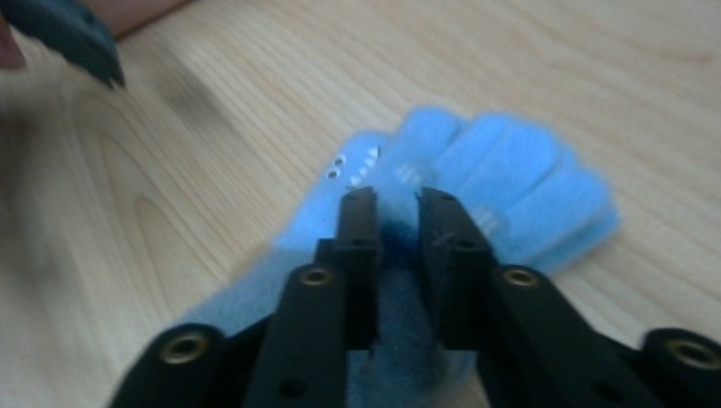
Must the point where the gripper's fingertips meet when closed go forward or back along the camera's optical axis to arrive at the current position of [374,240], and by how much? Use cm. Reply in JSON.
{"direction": "back", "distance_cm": 3.5}

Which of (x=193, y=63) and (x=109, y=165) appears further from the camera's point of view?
(x=193, y=63)

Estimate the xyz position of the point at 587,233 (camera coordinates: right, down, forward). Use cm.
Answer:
(5.9, 0.8, 9.5)

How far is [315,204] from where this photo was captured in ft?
0.347

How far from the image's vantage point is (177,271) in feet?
0.451

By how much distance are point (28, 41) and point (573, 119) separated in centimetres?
30.3

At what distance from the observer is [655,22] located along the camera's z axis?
0.173 metres

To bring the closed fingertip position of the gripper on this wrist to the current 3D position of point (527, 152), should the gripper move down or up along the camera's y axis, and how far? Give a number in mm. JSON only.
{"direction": "up", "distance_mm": 21}

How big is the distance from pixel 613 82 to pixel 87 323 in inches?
9.03

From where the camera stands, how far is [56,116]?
18.7cm

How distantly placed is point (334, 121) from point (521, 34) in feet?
0.334

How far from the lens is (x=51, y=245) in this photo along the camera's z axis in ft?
0.490

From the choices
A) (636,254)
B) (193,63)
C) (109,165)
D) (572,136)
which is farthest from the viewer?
(193,63)

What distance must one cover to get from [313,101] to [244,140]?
0.037 metres

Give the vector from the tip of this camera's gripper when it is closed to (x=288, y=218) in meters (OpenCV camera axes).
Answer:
(-0.037, -0.001, 0.031)

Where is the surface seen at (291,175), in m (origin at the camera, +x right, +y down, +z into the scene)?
(-0.028, -0.011, 0.153)

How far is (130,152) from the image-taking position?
170 millimetres

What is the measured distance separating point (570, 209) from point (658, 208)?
6.1cm

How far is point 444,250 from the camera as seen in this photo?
75mm

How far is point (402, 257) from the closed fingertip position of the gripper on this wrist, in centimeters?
2.0

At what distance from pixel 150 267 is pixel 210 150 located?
56 millimetres

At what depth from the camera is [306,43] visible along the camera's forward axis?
0.635ft

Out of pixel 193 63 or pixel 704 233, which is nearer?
pixel 704 233

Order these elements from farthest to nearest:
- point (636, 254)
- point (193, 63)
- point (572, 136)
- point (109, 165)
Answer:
point (193, 63) > point (109, 165) > point (572, 136) > point (636, 254)

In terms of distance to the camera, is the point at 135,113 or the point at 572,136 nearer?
the point at 572,136

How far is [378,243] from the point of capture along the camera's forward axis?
0.252 feet

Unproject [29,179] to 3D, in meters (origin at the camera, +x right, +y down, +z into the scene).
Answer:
(-0.151, -0.011, 0.168)
